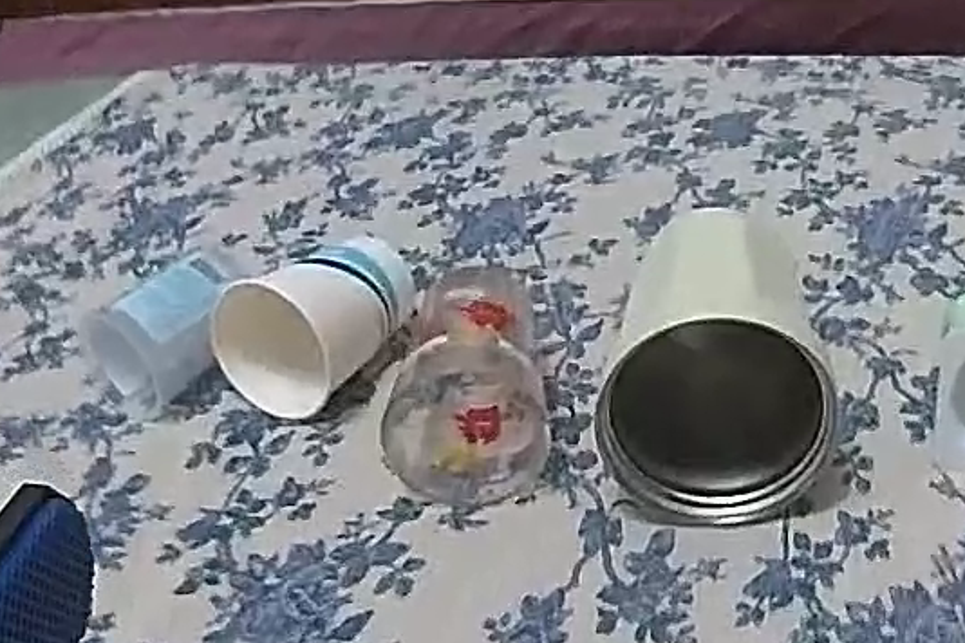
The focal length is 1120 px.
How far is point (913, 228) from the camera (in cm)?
60.6
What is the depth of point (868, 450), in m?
0.444
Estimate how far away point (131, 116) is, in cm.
91.1
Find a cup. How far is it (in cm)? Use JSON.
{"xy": [291, 329], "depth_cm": 49.1}
